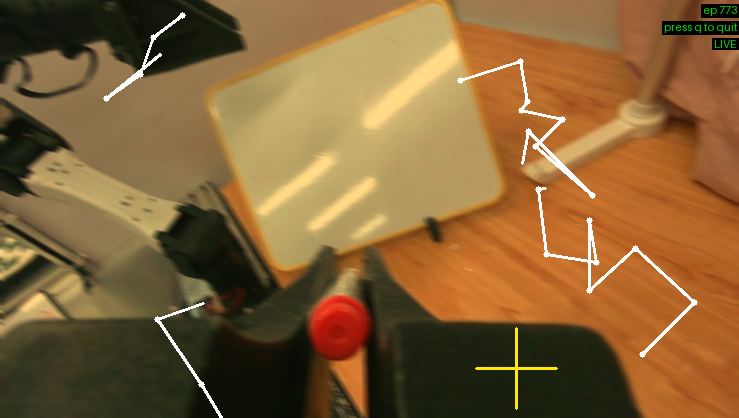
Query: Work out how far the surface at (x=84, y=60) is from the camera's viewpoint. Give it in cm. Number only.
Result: 61.3
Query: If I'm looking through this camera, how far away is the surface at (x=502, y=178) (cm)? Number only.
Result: 50.2
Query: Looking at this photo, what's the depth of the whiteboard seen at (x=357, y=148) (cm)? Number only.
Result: 50.8
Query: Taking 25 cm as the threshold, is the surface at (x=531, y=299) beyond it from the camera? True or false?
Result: true
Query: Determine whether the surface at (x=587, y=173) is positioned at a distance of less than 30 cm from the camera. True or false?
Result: false
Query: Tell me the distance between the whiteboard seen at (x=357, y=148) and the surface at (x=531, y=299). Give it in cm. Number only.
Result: 28.6
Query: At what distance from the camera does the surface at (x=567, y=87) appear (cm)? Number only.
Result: 64.4
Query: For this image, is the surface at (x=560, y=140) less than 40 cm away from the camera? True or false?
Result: false
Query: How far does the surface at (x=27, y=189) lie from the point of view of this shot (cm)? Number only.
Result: 49.5
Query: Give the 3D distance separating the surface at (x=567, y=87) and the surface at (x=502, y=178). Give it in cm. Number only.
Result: 27.6
